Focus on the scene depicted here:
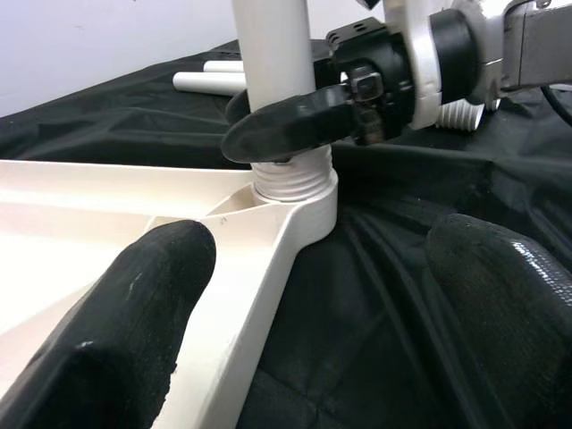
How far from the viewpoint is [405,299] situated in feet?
0.630

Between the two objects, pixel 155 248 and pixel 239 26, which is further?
pixel 239 26

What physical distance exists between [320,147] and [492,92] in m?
0.098

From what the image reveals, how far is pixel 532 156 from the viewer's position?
0.274 m

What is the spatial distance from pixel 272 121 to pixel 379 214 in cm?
10.6

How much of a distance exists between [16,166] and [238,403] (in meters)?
0.265

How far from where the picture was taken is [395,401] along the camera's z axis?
0.152 meters

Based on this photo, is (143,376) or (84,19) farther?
(84,19)

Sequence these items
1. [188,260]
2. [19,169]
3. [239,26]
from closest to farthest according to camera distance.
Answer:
[188,260]
[239,26]
[19,169]

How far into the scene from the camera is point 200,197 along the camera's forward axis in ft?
0.830

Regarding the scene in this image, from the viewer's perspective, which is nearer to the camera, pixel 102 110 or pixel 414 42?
pixel 414 42

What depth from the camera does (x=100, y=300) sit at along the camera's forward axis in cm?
6.1

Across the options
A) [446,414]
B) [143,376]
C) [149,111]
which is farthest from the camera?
[149,111]

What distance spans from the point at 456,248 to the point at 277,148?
118 mm

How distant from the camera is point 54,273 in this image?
0.745ft

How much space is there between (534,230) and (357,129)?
12.8 cm

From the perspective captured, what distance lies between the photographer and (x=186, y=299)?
8.1 cm

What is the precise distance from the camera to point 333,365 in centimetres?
16.9

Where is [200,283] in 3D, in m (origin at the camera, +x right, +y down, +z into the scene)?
(-0.023, 0.018, 0.091)

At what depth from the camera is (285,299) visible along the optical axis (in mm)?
200

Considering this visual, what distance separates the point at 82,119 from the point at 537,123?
43.4 cm

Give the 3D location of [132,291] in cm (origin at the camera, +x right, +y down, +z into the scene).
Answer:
(-2.8, 1.4, 6.3)

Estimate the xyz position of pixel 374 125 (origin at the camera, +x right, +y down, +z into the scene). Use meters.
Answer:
(0.044, -0.046, 0.189)
